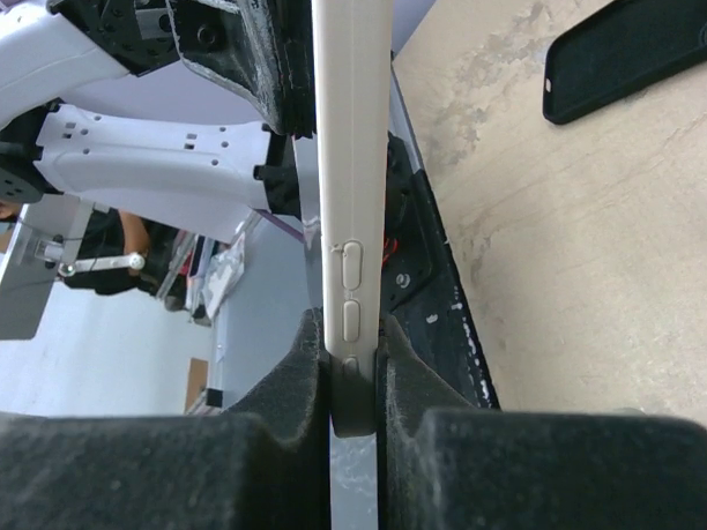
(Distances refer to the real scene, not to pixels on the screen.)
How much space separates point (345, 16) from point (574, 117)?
329 millimetres

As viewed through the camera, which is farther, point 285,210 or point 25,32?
point 285,210

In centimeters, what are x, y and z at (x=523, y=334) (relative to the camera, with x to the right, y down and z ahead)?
(11.8, 4.8, 34.3)

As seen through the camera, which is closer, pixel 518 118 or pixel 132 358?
pixel 518 118

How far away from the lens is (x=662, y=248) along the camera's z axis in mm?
277

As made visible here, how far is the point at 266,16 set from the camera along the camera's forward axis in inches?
4.69

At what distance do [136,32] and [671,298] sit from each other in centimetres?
32.2

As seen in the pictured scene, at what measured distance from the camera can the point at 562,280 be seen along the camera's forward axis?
32.9cm

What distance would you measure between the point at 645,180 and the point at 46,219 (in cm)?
119.8

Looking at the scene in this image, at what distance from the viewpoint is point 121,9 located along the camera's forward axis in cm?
25.9

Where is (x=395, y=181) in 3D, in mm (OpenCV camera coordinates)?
(43, -84, 510)

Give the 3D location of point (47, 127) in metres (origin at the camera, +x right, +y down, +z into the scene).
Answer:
(-0.255, -0.115, 0.421)

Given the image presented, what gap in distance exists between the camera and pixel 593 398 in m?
0.287

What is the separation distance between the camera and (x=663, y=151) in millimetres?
292

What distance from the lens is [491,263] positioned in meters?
0.389

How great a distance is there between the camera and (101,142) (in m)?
0.420

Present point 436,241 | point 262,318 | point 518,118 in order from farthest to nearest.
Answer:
point 262,318 > point 436,241 > point 518,118

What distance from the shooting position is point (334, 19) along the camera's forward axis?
7.4 centimetres

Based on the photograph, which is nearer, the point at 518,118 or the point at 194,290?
the point at 518,118

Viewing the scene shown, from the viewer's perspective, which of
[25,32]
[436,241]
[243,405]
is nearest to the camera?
[243,405]

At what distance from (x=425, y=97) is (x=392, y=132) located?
0.188ft

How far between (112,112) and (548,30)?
0.567 m

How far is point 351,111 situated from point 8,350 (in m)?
2.910
